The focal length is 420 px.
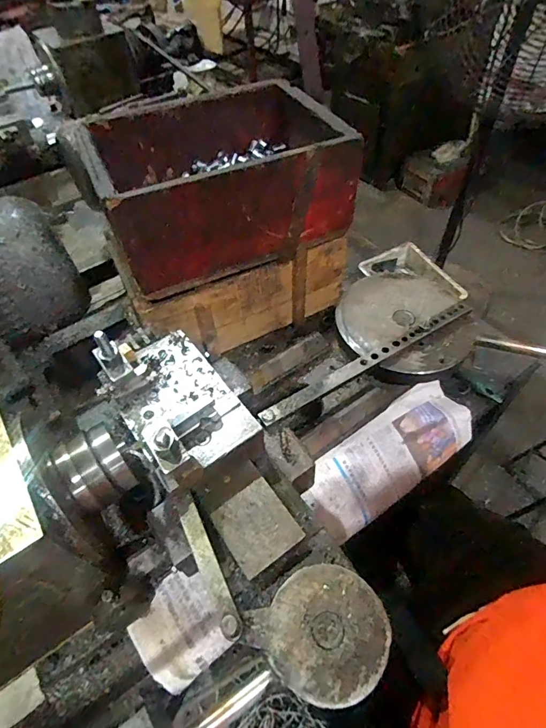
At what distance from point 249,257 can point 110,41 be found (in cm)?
78.5

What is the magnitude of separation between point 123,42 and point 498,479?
5.233 feet

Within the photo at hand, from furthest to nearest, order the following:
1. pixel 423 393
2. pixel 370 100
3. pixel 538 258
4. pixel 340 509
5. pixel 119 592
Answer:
pixel 370 100 → pixel 538 258 → pixel 423 393 → pixel 340 509 → pixel 119 592

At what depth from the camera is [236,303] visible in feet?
2.252

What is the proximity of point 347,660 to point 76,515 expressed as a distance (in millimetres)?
254

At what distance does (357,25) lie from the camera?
2.047 meters

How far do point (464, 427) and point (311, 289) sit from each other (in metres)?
0.342

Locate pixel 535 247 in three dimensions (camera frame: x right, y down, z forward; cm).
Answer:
(130.4, -58.0, 210.4)

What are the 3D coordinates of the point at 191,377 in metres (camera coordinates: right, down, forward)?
(-0.093, 0.016, 0.486)

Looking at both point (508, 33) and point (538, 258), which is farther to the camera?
point (538, 258)

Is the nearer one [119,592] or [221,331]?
[119,592]

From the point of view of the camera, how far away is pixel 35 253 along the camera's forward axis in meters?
0.550

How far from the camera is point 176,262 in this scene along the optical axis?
1.890ft

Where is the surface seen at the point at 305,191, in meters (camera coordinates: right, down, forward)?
(0.046, -0.240, 0.588)

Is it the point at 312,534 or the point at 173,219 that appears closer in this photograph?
the point at 312,534

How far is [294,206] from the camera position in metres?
0.598

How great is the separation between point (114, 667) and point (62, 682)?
55 mm

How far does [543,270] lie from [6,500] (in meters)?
2.231

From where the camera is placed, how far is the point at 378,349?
0.552 meters

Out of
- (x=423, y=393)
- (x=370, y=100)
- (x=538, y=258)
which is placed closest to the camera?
(x=423, y=393)

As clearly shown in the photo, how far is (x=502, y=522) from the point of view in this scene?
0.598m

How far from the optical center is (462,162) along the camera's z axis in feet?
7.665

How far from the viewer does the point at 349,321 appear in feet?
1.958
